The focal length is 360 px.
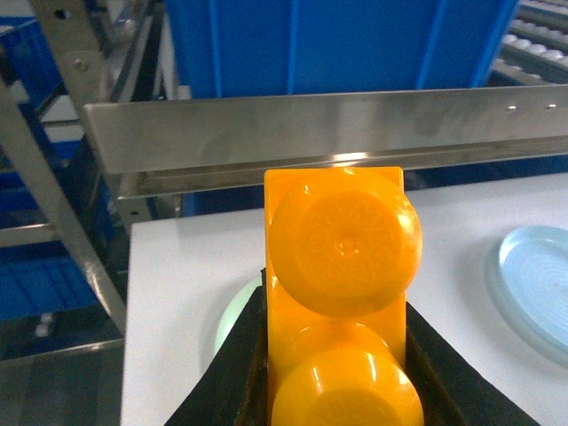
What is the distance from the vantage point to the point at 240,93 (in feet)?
1.057

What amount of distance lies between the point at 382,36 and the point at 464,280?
286 mm

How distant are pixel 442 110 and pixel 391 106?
0.203ft

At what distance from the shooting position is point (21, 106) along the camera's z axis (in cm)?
39.4

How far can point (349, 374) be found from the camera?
0.065 m

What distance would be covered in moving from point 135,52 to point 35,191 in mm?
224

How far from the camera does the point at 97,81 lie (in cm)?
38.8

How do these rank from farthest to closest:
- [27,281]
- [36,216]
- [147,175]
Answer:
[27,281] > [36,216] > [147,175]

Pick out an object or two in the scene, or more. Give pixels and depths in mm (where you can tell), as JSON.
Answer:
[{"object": "pale green plate", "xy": [232, 321]}, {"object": "orange-yellow block", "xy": [342, 293], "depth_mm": 65}]

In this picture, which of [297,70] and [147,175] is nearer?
[297,70]

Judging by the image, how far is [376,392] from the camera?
6.3 centimetres

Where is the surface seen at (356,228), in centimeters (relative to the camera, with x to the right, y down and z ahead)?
(1.1, 0.1, 6.4)

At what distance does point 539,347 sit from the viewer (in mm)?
377

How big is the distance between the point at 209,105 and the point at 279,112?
6.3 cm

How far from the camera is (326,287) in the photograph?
65mm

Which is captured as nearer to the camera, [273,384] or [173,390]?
[273,384]

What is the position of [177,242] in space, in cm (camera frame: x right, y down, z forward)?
(-13.5, 2.6, 42.6)

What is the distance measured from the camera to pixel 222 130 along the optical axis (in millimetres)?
333
